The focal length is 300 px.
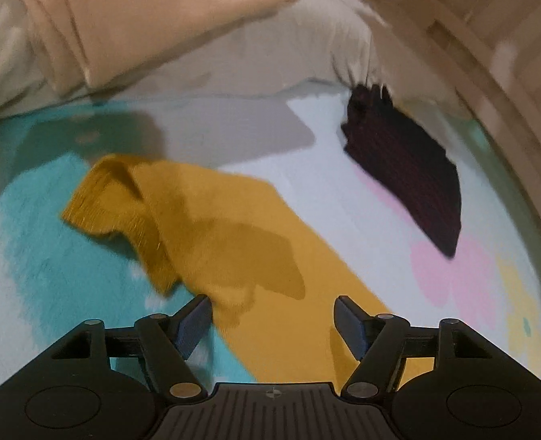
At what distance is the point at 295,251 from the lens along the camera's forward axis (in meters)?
0.191

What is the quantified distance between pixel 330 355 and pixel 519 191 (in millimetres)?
1046

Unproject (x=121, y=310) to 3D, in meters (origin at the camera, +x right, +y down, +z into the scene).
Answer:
(-0.068, 0.041, 0.121)

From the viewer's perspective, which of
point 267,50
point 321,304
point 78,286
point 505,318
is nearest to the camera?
point 78,286

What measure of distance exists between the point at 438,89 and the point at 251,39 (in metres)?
0.613

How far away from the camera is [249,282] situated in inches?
6.38

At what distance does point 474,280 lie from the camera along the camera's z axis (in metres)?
0.329

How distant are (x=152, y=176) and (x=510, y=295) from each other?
56.2 cm

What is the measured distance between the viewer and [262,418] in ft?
0.167

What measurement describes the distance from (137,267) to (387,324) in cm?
11.3

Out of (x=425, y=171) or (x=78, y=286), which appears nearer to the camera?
(x=78, y=286)

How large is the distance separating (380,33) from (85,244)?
537mm

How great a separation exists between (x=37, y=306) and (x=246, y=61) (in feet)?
0.739

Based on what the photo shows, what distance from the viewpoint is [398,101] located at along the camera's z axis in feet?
1.536

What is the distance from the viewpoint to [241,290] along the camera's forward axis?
0.157 metres

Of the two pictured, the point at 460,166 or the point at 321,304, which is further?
the point at 460,166

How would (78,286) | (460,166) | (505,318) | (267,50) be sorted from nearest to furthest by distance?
(78,286), (267,50), (505,318), (460,166)

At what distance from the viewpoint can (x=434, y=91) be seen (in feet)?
1.982

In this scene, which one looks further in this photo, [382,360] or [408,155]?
[408,155]

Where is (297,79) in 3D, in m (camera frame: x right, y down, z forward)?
(0.028, -0.151, 0.296)

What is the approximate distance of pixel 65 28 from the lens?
3.59 inches

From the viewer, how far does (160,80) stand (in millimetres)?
182

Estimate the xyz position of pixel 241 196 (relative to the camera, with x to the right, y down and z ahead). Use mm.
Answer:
(-18, -15, 189)
